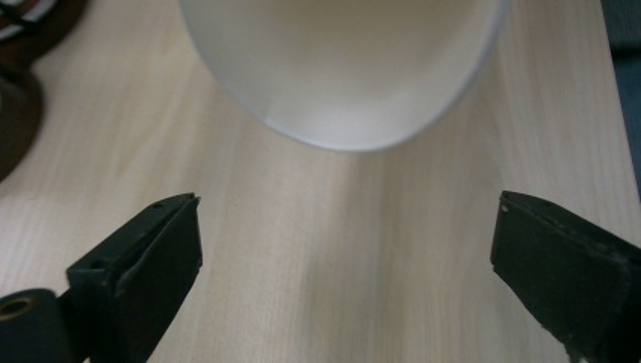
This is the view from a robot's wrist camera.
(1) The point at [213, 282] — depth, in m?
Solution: About 0.159 m
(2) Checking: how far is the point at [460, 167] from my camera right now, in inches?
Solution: About 6.3 in
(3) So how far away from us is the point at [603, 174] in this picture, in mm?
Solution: About 148 mm
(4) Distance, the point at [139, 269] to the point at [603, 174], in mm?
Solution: About 186 mm
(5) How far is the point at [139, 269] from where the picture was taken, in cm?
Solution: About 6.4 cm
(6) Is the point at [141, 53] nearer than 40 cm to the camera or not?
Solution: Yep
